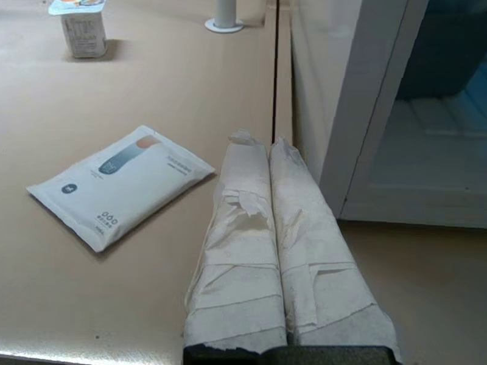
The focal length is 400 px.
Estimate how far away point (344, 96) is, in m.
0.22
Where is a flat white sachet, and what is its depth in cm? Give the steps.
Location: (122, 183)
Endpoints: (62, 221), (173, 142)
Span in pixels = sqrt((173 - 62)**2 + (221 - 142)**2) = 136 px
True span ~ 12.1 cm
Distance = focal length * true span / span in pixels = 400 * 12.1 / 136 = 35.6 cm
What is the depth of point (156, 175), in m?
0.34
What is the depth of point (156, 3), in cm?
65.1
